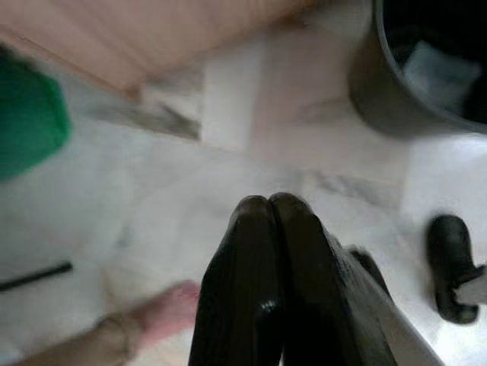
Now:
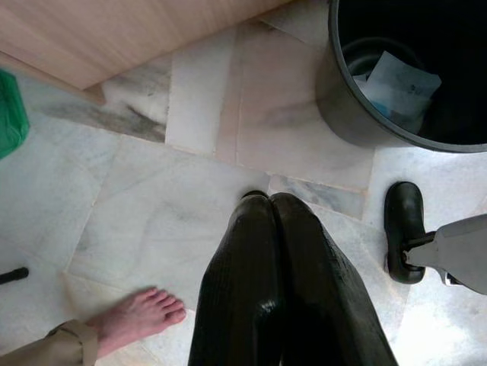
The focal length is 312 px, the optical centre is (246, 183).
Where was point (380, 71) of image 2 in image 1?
[415, 62]
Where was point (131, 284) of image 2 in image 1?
[168, 278]
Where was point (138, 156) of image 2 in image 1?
[174, 154]
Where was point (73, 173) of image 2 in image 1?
[112, 172]
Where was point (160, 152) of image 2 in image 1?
[195, 150]
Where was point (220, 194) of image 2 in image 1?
[254, 190]
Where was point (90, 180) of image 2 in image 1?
[129, 178]
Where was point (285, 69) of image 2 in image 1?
[317, 64]
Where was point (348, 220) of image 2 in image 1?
[384, 214]
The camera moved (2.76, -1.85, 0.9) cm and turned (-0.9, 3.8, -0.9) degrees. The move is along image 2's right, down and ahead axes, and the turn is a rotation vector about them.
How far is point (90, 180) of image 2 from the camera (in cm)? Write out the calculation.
Same point in image 1: (129, 178)
Lens distortion: small
Corrected for the turn = (129, 178) rotated by (0.9, -3.8, 0.9) degrees = (105, 171)
Parallax in x = 105 - 90 = 15 px
Pixels from centre = 105 - 246 = -141 px
Depth = (focal length * move right - pixels from centre * move ahead) / parallax = (312 * 2.76 - (-141) * 0.9) / 15 = (861.12 - (-126.9)) / 15 = 988.02 / 15 = 65.9 cm
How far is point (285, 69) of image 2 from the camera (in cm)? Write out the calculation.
Same point in image 1: (317, 64)
Lens distortion: small
Corrected for the turn = (317, 64) rotated by (0.9, -3.8, 0.9) degrees = (298, 61)
Parallax in x = 298 - 285 = 13 px
Pixels from centre = 298 - 246 = 52 px
Depth = (focal length * move right - pixels from centre * move ahead) / parallax = (312 * 2.76 - 52 * 0.9) / 13 = (861.12 - 46.8) / 13 = 814.32 / 13 = 62.6 cm
